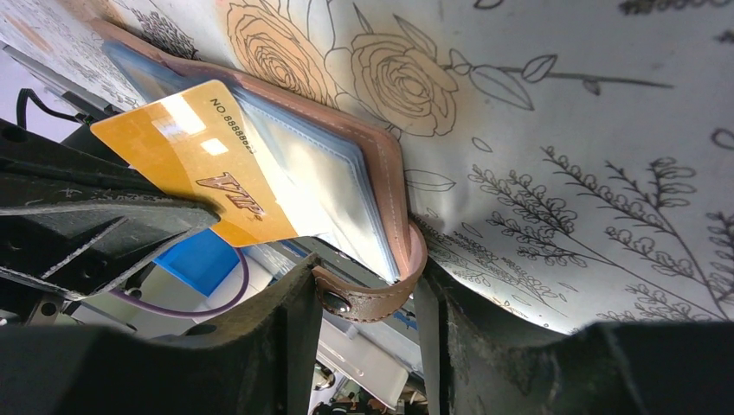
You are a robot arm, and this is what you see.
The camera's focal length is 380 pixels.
[request] Q: distance between the point at (x=106, y=136) and the point at (x=567, y=304) (millimeters)?
[reply] Approximately 166 millimeters.
[request] Please estimate how far the point at (x=507, y=79) lies from the point at (x=625, y=277). (in millimeters)
[reply] Roughly 54 millimeters in a straight line.
[request] Which object lies further away from the lens, the point at (x=299, y=230) or the point at (x=460, y=300)?
[reply] The point at (x=299, y=230) is deeper.
